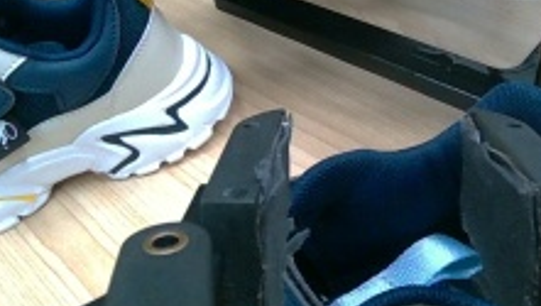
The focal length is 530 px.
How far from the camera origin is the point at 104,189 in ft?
0.975

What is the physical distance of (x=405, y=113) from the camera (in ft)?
0.951

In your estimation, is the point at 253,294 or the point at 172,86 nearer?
the point at 253,294

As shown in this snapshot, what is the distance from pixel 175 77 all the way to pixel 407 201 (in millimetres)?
157

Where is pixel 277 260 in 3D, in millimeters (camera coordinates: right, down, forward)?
(1, 17, 84)

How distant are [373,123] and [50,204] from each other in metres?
0.178

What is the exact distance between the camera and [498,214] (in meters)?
0.081

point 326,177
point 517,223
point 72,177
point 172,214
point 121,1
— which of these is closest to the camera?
point 517,223

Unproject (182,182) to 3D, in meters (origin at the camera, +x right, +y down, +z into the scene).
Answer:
(-0.045, 0.015, 0.289)

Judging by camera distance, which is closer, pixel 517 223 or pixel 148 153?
pixel 517 223

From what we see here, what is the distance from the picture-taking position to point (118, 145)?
0.933 feet

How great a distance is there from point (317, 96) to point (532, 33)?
14.4cm

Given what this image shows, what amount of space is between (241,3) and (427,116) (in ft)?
0.554

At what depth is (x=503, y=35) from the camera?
320 millimetres

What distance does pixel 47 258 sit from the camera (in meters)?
0.272

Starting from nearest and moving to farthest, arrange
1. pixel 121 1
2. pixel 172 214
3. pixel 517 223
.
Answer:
pixel 517 223, pixel 121 1, pixel 172 214

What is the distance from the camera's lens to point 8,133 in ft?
0.849

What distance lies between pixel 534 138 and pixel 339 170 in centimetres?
7.2

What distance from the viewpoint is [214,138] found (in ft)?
1.005

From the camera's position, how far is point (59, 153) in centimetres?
27.9

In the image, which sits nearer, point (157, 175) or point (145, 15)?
point (145, 15)

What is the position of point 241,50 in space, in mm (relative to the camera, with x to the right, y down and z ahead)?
(-19, -70, 362)

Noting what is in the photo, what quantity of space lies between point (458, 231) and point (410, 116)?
12.3cm
